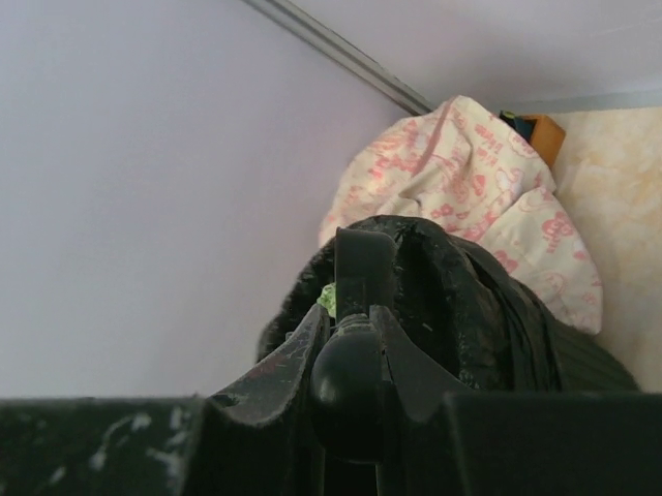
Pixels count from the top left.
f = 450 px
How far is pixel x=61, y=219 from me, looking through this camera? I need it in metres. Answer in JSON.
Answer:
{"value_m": 0.635}
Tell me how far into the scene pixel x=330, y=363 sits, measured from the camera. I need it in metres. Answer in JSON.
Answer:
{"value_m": 0.094}
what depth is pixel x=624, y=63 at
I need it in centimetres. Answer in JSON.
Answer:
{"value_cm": 47.0}
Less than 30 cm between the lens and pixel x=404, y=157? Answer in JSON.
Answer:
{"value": false}
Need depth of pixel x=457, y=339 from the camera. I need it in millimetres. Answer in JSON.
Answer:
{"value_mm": 224}
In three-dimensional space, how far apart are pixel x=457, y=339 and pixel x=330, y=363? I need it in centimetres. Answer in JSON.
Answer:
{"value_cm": 14.7}
